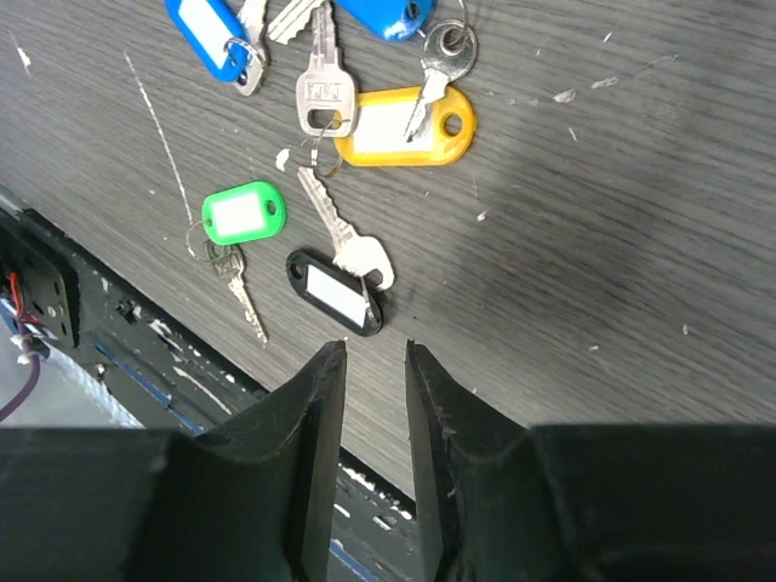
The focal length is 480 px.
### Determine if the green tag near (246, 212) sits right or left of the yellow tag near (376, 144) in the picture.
left

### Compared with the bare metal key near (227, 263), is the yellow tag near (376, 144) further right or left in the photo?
right

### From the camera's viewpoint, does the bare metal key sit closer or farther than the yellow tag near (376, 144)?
farther

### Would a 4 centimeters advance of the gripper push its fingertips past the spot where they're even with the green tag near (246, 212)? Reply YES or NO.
NO

